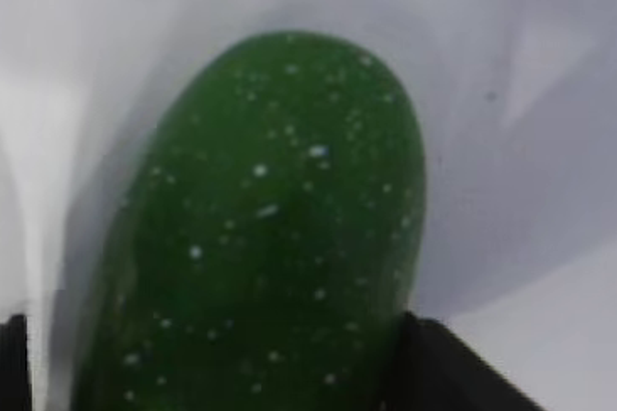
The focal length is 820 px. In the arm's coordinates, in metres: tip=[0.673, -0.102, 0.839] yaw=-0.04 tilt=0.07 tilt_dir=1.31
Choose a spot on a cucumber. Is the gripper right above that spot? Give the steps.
Cucumber: pixel (245, 356)
Spot straight below the gripper: (206, 378)
Error right in the image: about 0.003 m
Error up in the image: about 0.016 m
Image right, in the arm's axes = (cos(yaw), sin(yaw)) = (cos(-0.04), sin(-0.04)) = (0.999, -0.040)
Image up, in the arm's axes = (-sin(yaw), cos(yaw)) = (0.040, 0.999)
Move = error right * image right + error up * image up = 0.003 * (0.999, -0.040) + 0.016 * (0.040, 0.999) = (0.004, 0.016) m
Goal = tip + move = (0.673, -0.102) + (0.004, 0.016) = (0.677, -0.086) m
Distance to move = sqrt(0.004^2 + 0.016^2) = 0.016 m
Lined up (within 0.02 m)? 0.016 < 0.02, so yes
